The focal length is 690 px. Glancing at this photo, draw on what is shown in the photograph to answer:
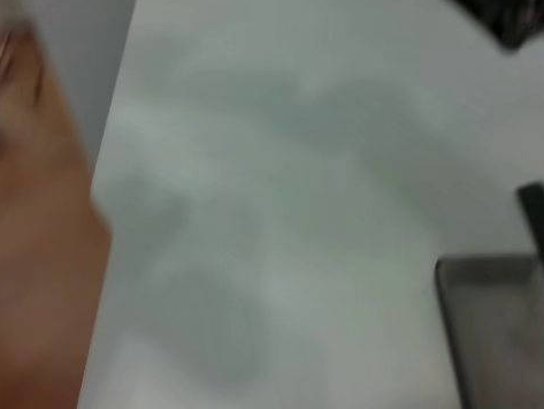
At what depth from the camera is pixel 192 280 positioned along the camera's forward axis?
45.0 cm

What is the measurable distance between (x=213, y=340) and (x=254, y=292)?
43 millimetres

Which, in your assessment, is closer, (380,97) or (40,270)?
(380,97)

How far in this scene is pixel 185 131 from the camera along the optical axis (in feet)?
1.85

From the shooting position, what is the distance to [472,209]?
0.48m

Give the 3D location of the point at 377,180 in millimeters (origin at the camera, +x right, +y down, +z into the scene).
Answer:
(78, -18, 510)

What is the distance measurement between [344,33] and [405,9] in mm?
76

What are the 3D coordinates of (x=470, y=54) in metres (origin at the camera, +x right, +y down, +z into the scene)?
(0.178, -0.134, 0.628)

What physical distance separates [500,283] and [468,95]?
0.694 feet

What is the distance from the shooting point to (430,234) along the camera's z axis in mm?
468

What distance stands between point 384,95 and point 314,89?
6.0cm

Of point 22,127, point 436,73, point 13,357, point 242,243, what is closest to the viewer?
point 242,243

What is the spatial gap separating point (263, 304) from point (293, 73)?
0.849 ft

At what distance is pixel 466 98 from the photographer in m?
0.58

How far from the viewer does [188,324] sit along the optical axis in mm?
425

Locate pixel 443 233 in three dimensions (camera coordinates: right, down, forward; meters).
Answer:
(0.116, 0.019, 0.469)

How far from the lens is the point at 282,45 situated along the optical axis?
25.72 inches

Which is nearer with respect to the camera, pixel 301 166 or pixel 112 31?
pixel 301 166

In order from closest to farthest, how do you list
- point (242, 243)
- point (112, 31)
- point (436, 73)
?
point (242, 243) < point (436, 73) < point (112, 31)

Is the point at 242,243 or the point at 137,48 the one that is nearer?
the point at 242,243

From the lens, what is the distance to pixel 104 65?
36.15 inches

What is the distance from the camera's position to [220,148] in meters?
0.55

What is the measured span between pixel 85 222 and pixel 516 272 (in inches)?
51.65
